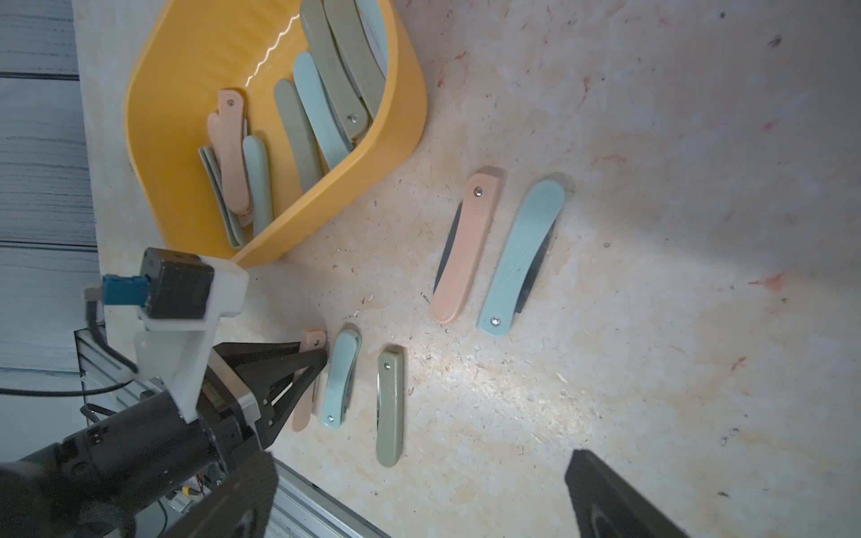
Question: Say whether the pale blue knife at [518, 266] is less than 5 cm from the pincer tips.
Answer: No.

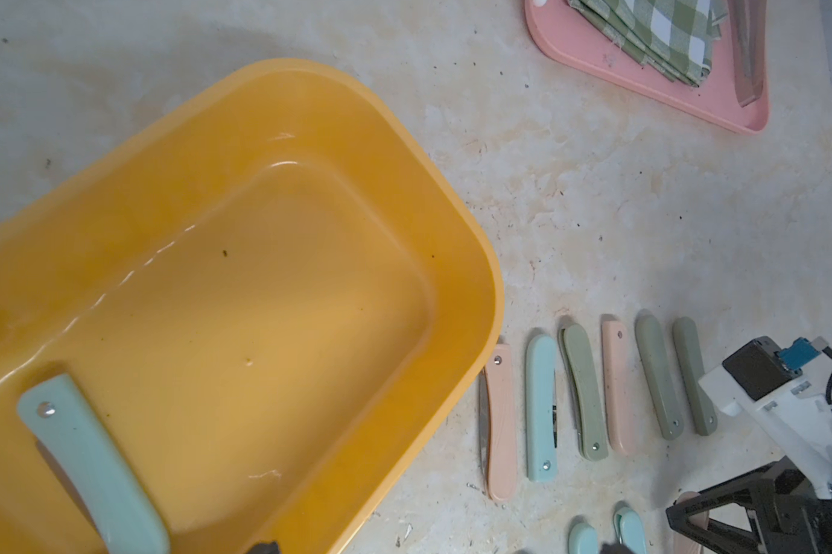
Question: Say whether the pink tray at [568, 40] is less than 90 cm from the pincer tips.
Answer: Yes.

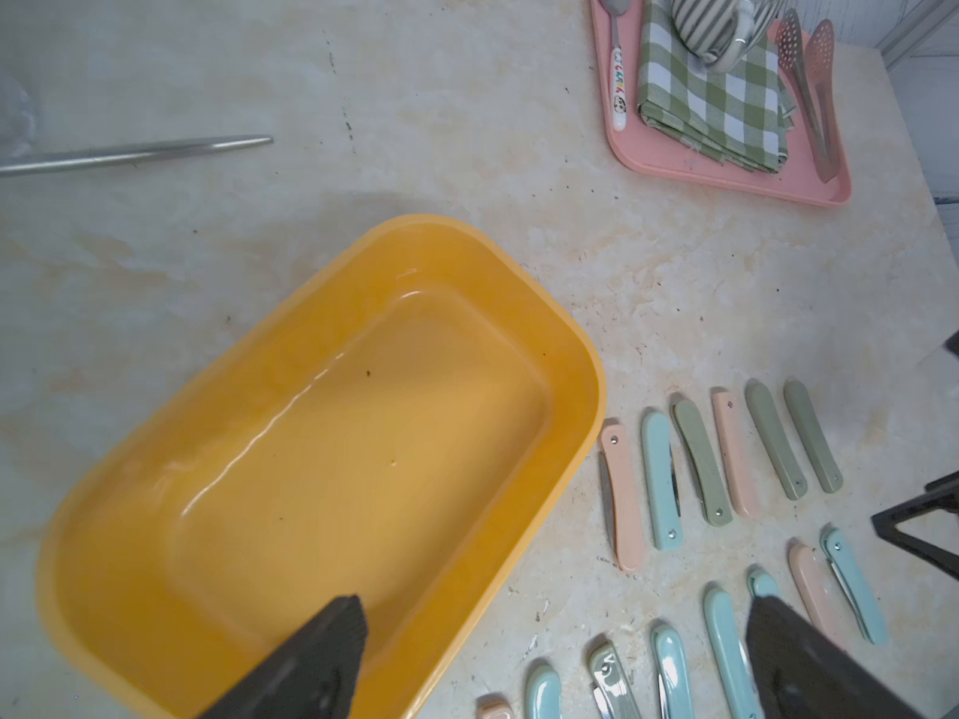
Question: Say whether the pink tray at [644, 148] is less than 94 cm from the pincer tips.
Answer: Yes.

